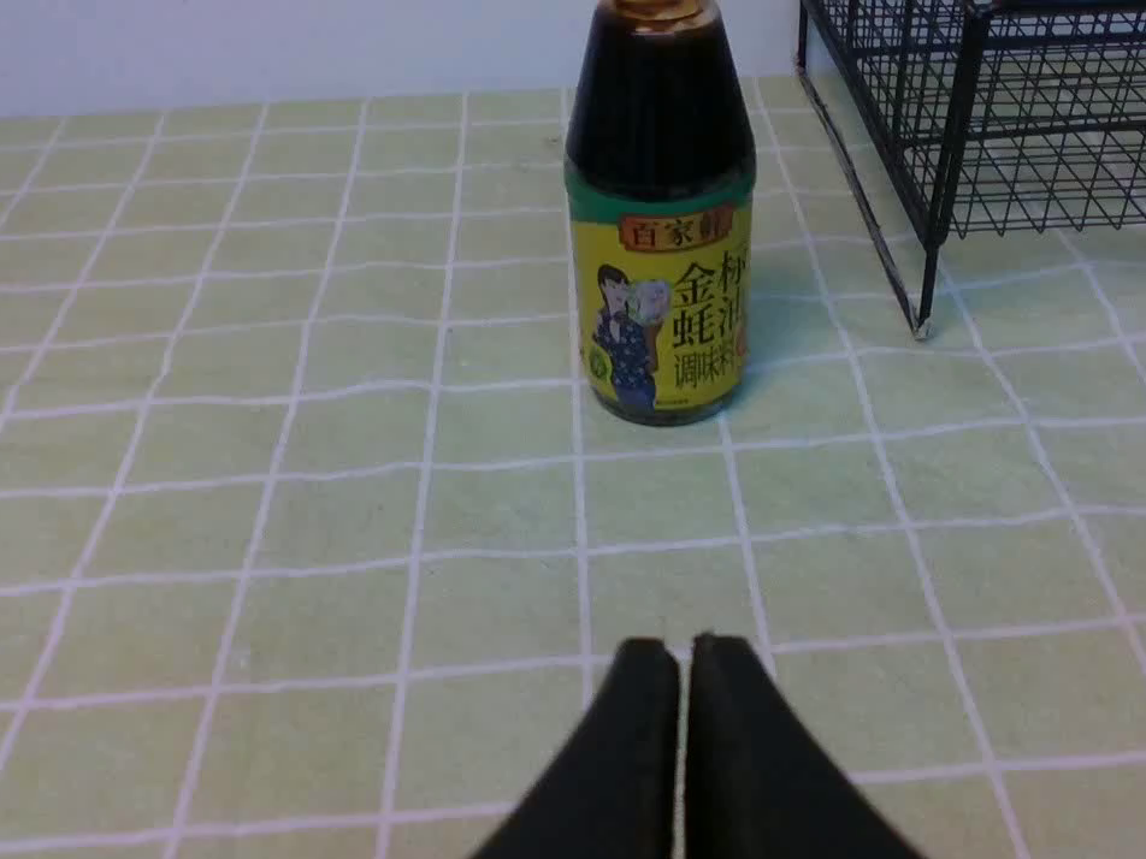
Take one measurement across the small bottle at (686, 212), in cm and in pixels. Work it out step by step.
Actual size ≈ 5.3 cm
Opposite edges: (571, 212), (750, 212)
Size in the image = 750 − 571 = 179 px
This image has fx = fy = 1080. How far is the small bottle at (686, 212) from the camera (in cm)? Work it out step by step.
Distance = focal length × actual size / size in the image = 1080 × 5.3 / 179 = 32.0 cm
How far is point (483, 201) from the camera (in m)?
0.48
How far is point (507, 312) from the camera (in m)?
0.42
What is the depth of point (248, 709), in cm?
28.6
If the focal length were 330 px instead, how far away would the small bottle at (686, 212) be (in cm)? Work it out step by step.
Distance = focal length × actual size / size in the image = 330 × 5.3 / 179 = 9.8 cm
